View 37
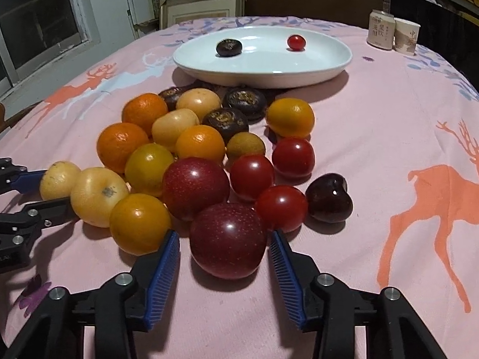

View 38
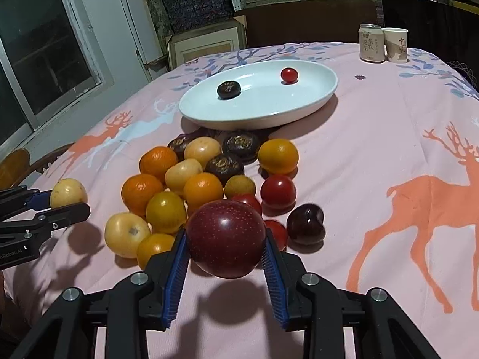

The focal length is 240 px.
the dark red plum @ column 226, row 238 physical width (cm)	4
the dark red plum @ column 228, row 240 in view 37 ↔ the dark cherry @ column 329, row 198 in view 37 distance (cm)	6
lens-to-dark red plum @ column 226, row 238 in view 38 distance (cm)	10
